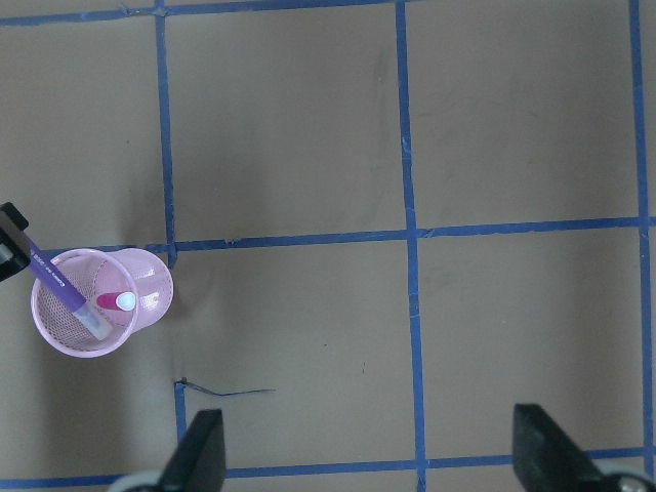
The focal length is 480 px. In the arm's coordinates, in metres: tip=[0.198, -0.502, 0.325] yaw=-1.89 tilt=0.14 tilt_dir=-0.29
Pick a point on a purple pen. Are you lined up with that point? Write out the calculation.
Purple pen: at (44, 269)
Going straight down, the gripper lands at: (344, 312)
Offset right in the picture ≈ -0.228 m
Offset up in the picture ≈ 0.051 m
Picture right, in the arm's axes = (cos(yaw), sin(yaw)) = (cos(-1.89), sin(-1.89)) = (-0.314, -0.949)
Picture up, in the arm's axes = (-sin(yaw), cos(yaw)) = (0.949, -0.314)
Move = offset right × picture right + offset up × picture up = -0.228 × (-0.314, -0.949) + 0.051 × (0.949, -0.314) = (0.120, 0.200) m
Target = tip + move = (0.198, -0.502) + (0.120, 0.200) = (0.318, -0.302) m
Distance to move = √(0.120² + 0.200²) = 0.233 m
Lined up (within 0.02 m)? 0.233 ≥ 0.02, so no
